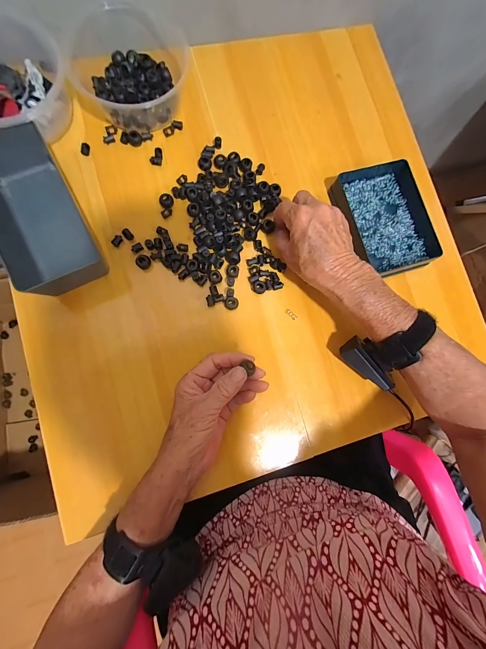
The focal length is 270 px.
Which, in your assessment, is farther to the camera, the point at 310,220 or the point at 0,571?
the point at 0,571

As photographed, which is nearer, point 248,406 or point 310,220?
point 310,220

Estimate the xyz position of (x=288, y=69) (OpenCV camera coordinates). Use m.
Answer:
(0.072, -0.387, 0.428)

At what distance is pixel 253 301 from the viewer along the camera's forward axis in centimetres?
35.5

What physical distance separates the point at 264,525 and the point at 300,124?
1.783 feet

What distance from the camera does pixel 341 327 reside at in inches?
14.07

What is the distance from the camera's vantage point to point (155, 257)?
1.153 feet

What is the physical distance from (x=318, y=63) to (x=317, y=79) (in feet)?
0.090

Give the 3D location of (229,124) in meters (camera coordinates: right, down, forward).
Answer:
(-0.018, -0.284, 0.400)

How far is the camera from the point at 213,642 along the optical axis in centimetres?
20.4

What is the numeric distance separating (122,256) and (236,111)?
0.884 feet

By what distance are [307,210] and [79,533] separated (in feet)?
1.410

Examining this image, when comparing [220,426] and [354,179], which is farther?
[354,179]

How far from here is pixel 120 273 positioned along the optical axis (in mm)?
349

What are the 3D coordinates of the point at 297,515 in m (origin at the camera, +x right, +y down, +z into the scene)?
(0.064, 0.221, 0.298)

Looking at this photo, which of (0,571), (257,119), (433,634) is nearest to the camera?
(433,634)

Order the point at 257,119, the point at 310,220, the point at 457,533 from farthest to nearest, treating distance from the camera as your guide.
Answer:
1. the point at 257,119
2. the point at 457,533
3. the point at 310,220

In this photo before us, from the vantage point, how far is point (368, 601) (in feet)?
0.632

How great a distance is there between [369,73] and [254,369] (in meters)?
0.498

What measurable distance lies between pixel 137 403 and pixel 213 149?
1.152 feet

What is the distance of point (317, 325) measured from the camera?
0.357 m

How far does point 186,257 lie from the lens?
35.1cm

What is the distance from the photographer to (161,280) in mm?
350
